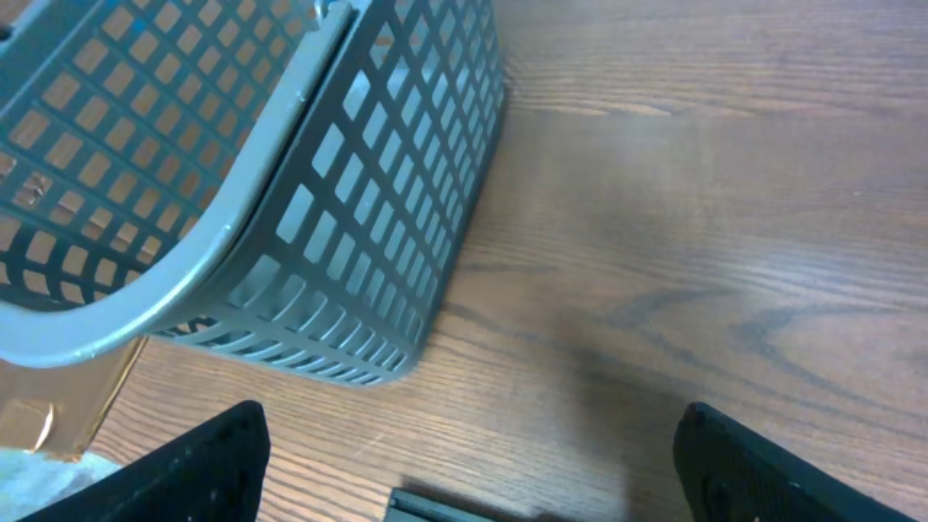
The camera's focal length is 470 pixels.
Which direction and how far sideways to align the fingertips with the grey basket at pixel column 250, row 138 in centimetres? No need to be exact. Leave out the unit. Use signs: + is right.
-8
Advance the TCP 20 cm along its approach direction: would it remain short of the grey basket?
no
